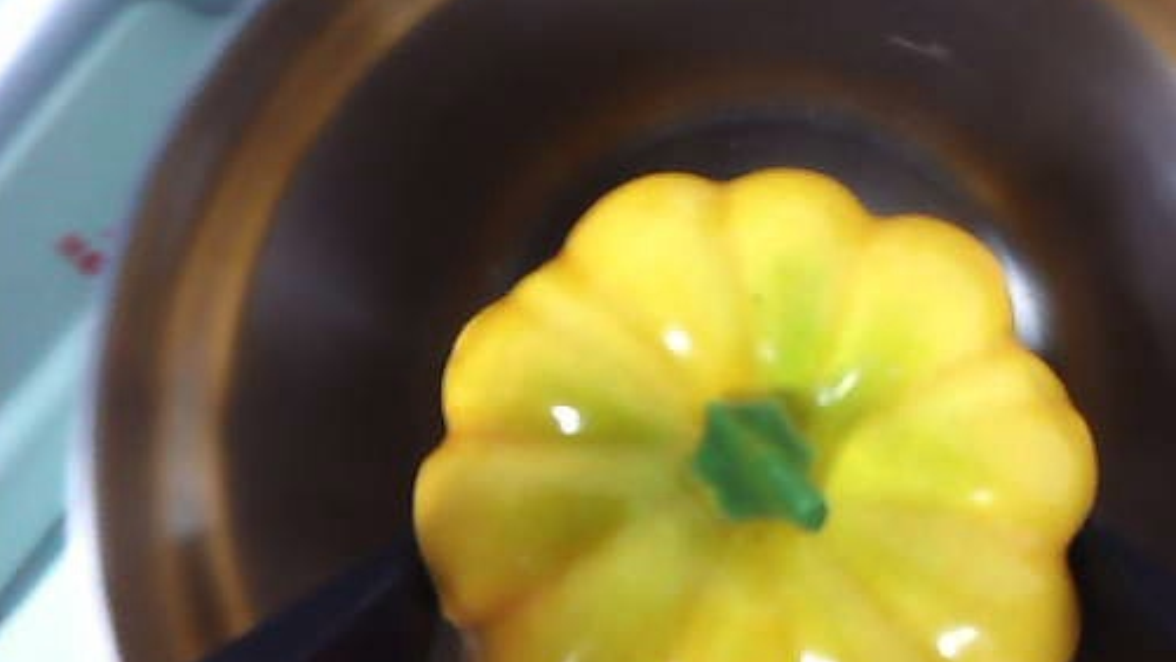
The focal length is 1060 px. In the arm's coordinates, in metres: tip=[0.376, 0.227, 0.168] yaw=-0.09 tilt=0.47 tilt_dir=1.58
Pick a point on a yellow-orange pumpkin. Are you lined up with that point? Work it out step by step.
Yellow-orange pumpkin: pixel (754, 501)
Going straight down, the gripper lands at: (757, 562)
Offset right in the image ~ 0.000 m
Offset up in the image ~ 0.009 m
Image right, in the arm's axes = (cos(yaw), sin(yaw)) = (cos(-0.09), sin(-0.09)) = (0.996, -0.090)
Image up, in the arm's axes = (-sin(yaw), cos(yaw)) = (0.090, 0.996)
Move = offset right * image right + offset up * image up = 0.000 * (0.996, -0.090) + 0.009 * (0.090, 0.996) = (0.001, 0.009) m
Goal = tip + move = (0.376, 0.227) + (0.001, 0.009) = (0.377, 0.236) m
Distance to move = sqrt(0.001**2 + 0.009**2) = 0.009 m
Lined up (within 0.02 m)? 0.009 < 0.02, so yes
